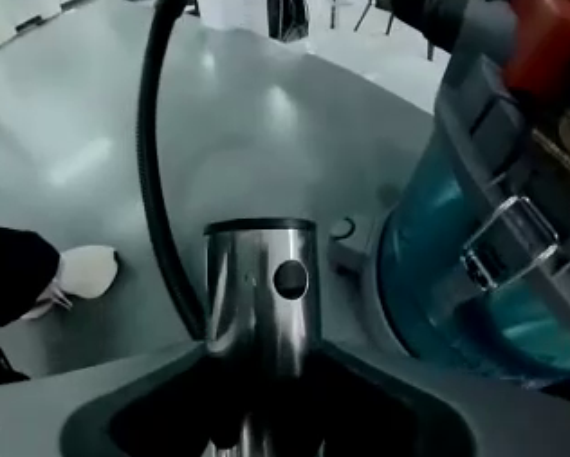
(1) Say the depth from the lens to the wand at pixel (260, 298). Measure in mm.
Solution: 96 millimetres.
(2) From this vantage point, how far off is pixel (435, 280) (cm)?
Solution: 24.6 centimetres.
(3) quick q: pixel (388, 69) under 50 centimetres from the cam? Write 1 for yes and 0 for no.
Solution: 0
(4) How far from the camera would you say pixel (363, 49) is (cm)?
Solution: 122.6 centimetres.
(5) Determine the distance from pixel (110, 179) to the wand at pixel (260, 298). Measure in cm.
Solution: 64.2 centimetres.
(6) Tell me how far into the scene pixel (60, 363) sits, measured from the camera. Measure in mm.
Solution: 363 millimetres.
